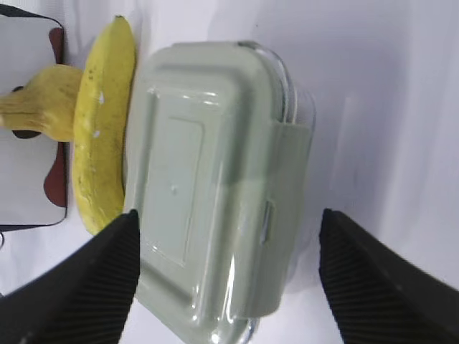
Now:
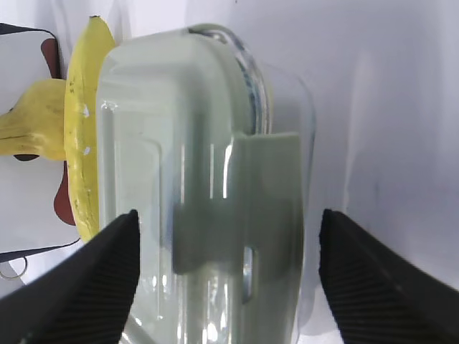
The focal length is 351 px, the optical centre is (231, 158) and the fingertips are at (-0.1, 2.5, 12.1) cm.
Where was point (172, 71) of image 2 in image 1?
[223, 71]
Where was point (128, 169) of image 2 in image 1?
[168, 142]
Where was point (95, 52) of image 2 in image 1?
[118, 47]
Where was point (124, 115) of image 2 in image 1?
[169, 100]
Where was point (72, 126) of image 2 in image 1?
[85, 110]
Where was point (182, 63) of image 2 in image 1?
[234, 67]
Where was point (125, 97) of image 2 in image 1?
[172, 87]
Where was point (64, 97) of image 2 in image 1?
[81, 82]
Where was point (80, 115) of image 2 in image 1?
[95, 101]
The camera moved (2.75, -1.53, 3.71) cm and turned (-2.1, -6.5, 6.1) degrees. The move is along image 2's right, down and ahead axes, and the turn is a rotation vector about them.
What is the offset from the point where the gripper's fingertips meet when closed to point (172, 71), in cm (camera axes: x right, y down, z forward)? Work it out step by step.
Same point in image 1: (223, 71)
Lens distortion: small
Corrected for the turn = (223, 71) rotated by (2.1, 6.5, -6.1) degrees = (253, 56)
Disparity in x = 253 − 172 = 81 px
Pixels from centre = 253 − 231 = 22 px
Depth = (focal length × move right − pixels from centre × move ahead) / disparity = (351 × 2.75 − 22 × 3.71) / 81 = (965.25 − 81.62) / 81 = 883.63 / 81 = 10.9 cm
Right of the camera = (x − centre x) × depth / focal length = (172 − 231) × 10.9 / 351 = -1.8 cm
Down from the camera = (y − centre y) × depth / focal length = (71 − 158) × 10.9 / 351 = -2.7 cm
Offset = (right, down, depth) − fingertips = (-1.8, -2.7, 10.9) − (-0.1, 2.5, 12.1) = (-1.7, -5.2, -1.2) cm
Between the fingers? no
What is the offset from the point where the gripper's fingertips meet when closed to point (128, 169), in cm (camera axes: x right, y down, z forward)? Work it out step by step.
Same point in image 1: (168, 142)
Lens distortion: small
Corrected for the turn = (168, 142) rotated by (2.1, 6.5, -6.1) degrees = (206, 134)
Disparity in x = 206 − 128 = 78 px
Pixels from centre = 206 − 231 = -25 px
Depth = (focal length × move right − pixels from centre × move ahead) / disparity = (351 × 2.75 − (-25) × 3.71) / 78 = (965.25 − (-92.75)) / 78 = 1058 / 78 = 13.6 cm
Right of the camera = (x − centre x) × depth / focal length = (128 − 231) × 13.6 / 351 = -4.0 cm
Down from the camera = (y − centre y) × depth / focal length = (169 − 158) × 13.6 / 351 = 0.4 cm
Offset = (right, down, depth) − fingertips = (-4.0, 0.4, 13.6) − (-0.1, 2.5, 12.1) = (-3.9, -2.1, 1.5) cm
Between the fingers? no
